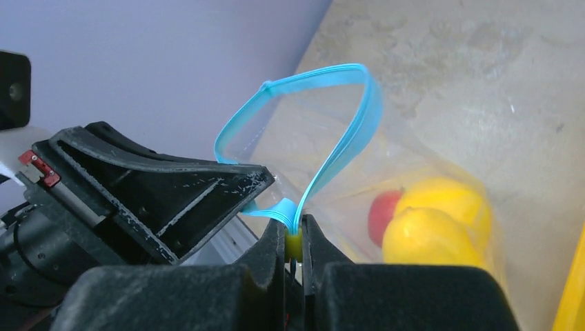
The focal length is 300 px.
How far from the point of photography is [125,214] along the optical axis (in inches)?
6.62

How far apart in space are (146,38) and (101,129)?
14.83 inches

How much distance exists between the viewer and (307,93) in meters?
0.616

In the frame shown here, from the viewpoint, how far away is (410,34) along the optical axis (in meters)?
0.491

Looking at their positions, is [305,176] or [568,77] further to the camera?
[305,176]

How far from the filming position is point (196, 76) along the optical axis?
1.839 ft

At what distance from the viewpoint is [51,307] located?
182 mm

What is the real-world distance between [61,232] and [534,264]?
42.1cm

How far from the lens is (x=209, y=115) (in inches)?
23.90

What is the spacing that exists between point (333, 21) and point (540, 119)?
0.426 metres

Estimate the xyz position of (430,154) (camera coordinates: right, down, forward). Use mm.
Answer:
(187, -21, 420)

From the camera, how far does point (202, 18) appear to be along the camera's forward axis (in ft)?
1.728

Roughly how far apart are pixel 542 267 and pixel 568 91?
0.201 meters

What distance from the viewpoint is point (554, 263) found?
30.8cm

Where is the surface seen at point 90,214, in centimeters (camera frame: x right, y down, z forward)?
(-11.1, 2.4, 15.8)

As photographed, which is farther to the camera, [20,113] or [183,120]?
[183,120]

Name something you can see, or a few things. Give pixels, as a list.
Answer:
- red fruit (381, 214)
- zipper (345, 137)

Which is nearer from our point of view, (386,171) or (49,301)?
(49,301)
